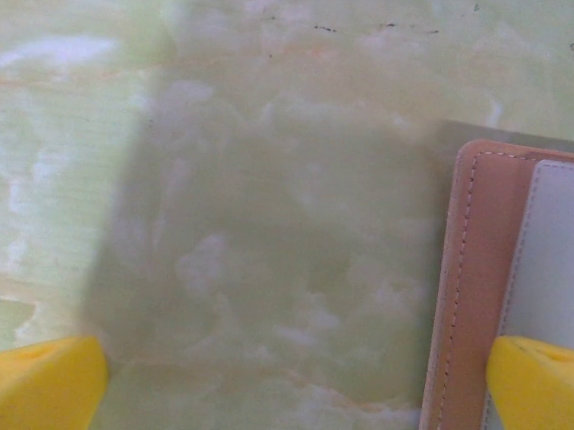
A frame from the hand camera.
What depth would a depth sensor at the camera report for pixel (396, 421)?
Maybe 0.100 meters.
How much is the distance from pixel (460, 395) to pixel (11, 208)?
~0.118 meters
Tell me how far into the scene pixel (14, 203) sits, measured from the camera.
The depth is 0.093 meters.
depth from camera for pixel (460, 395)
0.096 meters or so.
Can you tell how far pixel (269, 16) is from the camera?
The camera is 0.097 meters from pixel (269, 16).
